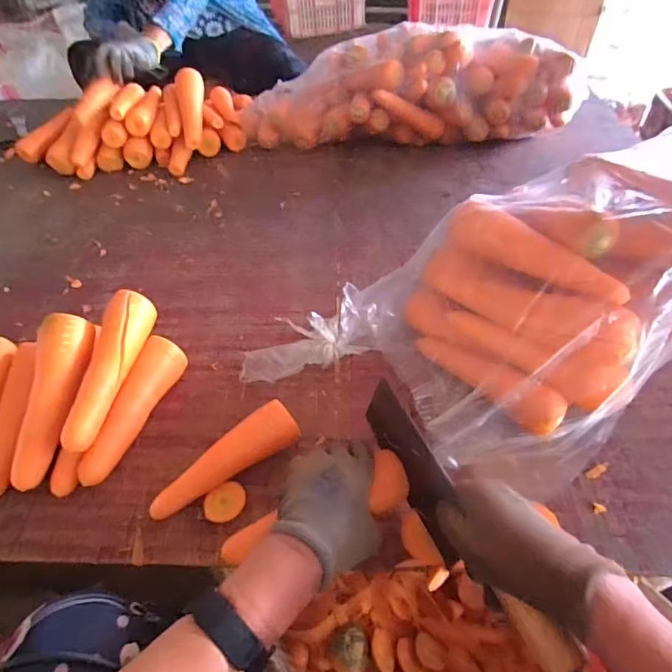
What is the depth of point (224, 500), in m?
0.481
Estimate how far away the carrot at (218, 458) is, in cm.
49.7
